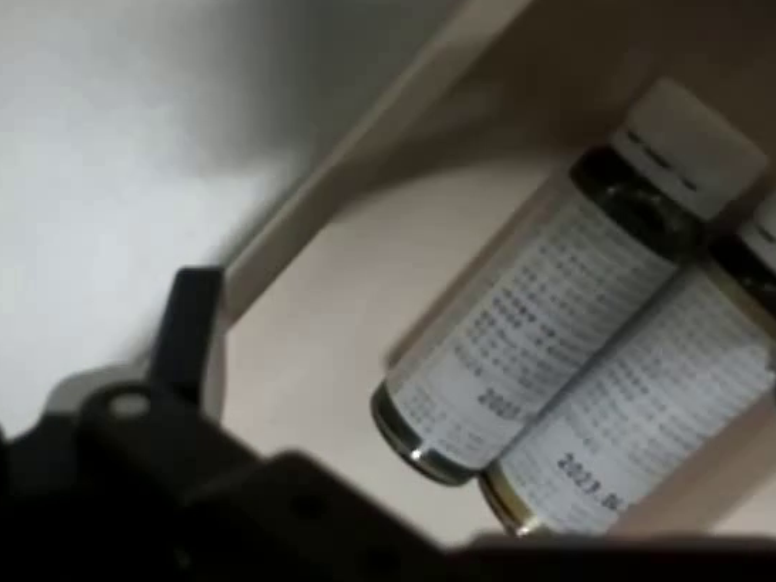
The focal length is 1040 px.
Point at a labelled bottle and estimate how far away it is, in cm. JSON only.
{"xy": [610, 229], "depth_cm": 16.7}
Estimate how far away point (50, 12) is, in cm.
18.7
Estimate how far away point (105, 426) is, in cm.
11.1
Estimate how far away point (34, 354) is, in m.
0.209
